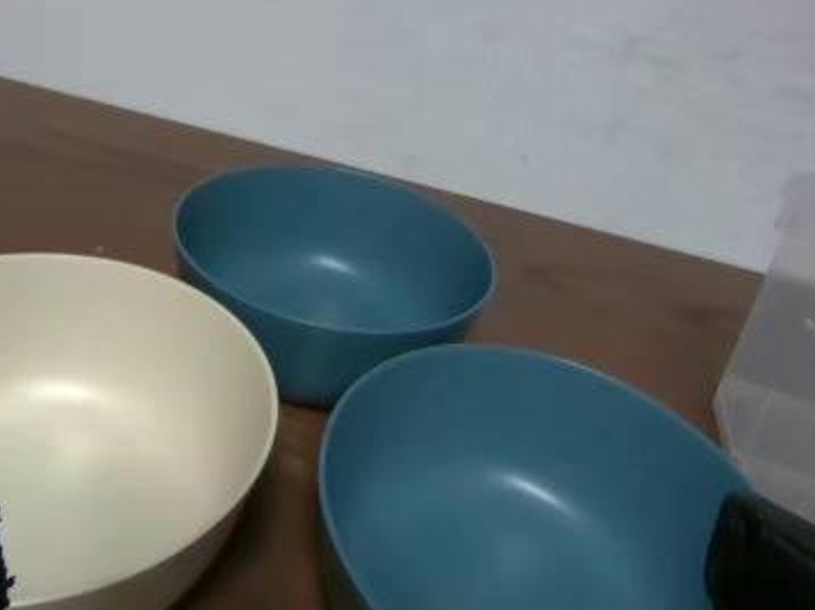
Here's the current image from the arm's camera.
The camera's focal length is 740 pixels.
1. Relative to my fingertips, how far to the side is the dark blue bowl located at (349, 269) in cm? Just the number. Positive means right.
+0.5
2. Check the distance from my fingertips to the white bowl located at (42, 383). Report lengths in cm. Just the number.
26.5
3. how far do I still have to push forward to be even with the dark blue bowl located at (349, 269)
Report lengths in cm. Just the number.
34.8
